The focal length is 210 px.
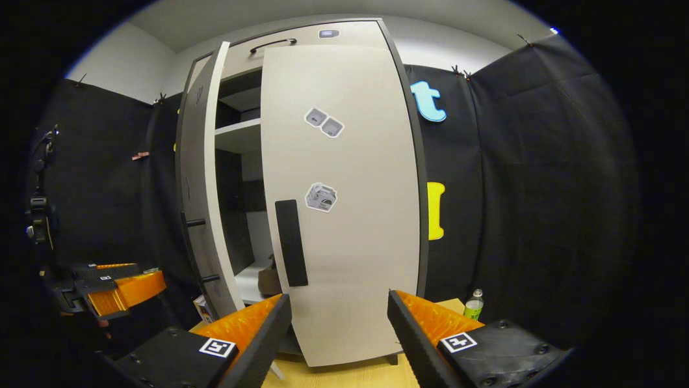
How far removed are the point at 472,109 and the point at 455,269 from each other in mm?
1089

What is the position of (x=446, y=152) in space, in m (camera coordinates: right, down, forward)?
(0.550, -0.254, 1.007)

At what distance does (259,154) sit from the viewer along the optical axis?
2.230 feet

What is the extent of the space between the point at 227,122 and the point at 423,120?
93.3cm

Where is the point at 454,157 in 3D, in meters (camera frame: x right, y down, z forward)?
(0.595, -0.230, 1.007)

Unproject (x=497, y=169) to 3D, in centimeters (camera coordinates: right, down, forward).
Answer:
(82.4, -15.8, 89.6)

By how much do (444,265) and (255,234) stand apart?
97.9 centimetres

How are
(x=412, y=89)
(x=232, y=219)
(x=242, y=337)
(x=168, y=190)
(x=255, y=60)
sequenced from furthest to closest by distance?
(x=412, y=89) → (x=168, y=190) → (x=232, y=219) → (x=255, y=60) → (x=242, y=337)

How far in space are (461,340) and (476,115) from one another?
136.6 cm

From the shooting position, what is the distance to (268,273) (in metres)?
0.43

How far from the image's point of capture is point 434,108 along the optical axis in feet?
3.25

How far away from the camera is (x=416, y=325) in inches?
3.41

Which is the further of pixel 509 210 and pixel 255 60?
pixel 509 210

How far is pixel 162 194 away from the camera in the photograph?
773 millimetres

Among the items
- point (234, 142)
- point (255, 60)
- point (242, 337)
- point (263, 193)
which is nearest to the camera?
point (242, 337)

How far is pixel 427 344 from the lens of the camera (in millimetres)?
67

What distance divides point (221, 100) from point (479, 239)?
4.627 ft

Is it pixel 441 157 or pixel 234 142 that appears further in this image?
pixel 441 157

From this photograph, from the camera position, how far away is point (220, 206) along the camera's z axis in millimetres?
524

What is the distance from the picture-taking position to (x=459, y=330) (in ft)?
0.24

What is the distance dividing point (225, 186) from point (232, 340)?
1.939ft

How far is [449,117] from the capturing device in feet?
3.31

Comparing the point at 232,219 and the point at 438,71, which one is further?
the point at 438,71
